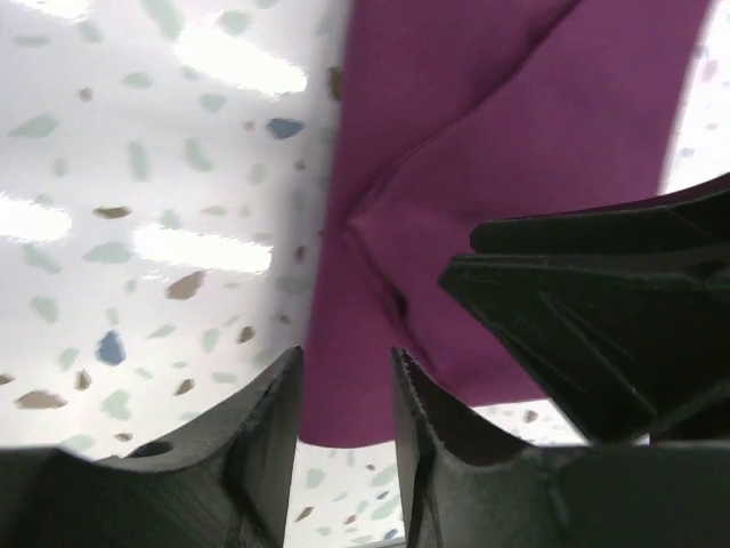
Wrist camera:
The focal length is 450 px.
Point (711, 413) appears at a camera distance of 13.8 cm.
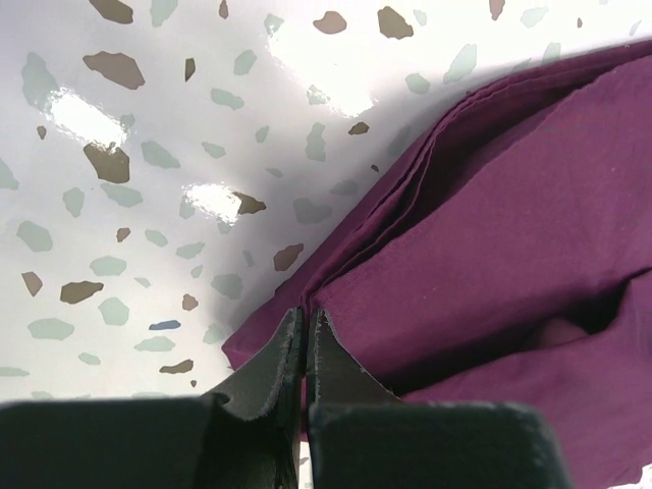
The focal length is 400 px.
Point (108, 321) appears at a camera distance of 20.7 cm.
